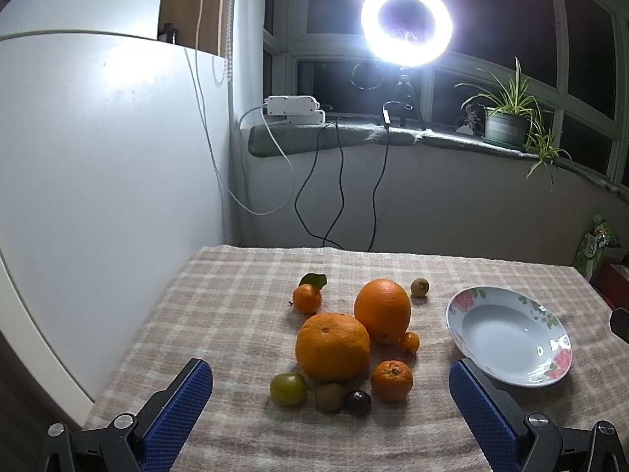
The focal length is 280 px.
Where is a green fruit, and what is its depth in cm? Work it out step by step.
Location: (288, 388)
Edge pixels: (269, 390), (307, 390)
Apparent span = 307 - 269 = 38 px
Real span ≈ 3.4 cm
Distance = focal length * real span / apparent span = 280 * 3.4 / 38 = 25.1 cm
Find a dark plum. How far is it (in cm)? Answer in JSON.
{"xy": [357, 402], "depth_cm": 23.5}
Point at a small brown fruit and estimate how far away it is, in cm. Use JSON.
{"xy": [419, 288], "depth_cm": 38.2}
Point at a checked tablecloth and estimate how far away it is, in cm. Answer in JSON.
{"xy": [245, 322], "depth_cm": 33.9}
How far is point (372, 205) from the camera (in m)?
0.72
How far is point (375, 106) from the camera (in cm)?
125.0
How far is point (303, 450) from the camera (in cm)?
20.9
